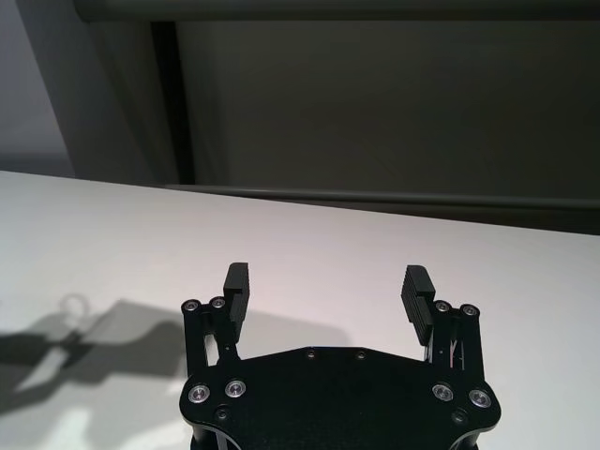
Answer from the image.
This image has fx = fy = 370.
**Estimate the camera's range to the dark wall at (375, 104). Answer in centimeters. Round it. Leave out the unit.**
84

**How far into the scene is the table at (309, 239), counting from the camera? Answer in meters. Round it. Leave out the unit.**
0.40

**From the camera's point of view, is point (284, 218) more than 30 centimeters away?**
yep

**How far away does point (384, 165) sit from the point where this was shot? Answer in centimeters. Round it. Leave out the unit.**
92

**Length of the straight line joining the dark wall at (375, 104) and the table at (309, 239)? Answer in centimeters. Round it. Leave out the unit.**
55

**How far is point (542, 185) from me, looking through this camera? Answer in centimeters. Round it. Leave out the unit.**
89

